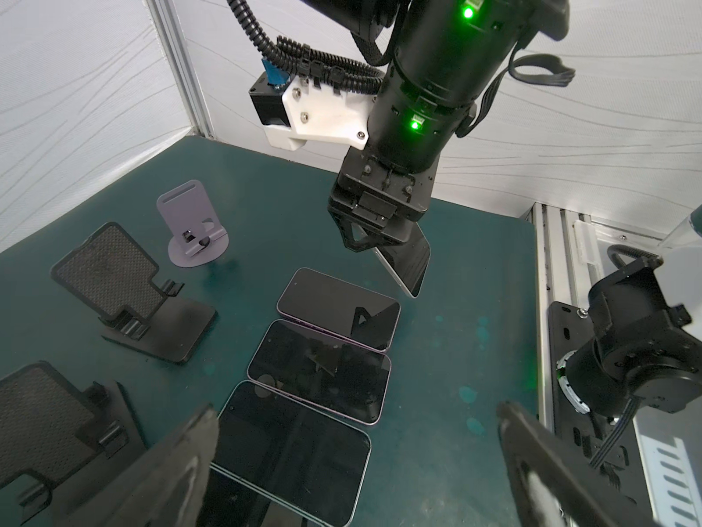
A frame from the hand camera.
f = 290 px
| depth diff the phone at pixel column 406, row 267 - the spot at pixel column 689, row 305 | 10.8 centimetres |
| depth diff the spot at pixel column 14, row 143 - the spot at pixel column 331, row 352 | 8.2 centimetres |
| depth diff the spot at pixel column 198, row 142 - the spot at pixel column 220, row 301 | 24.9 centimetres |
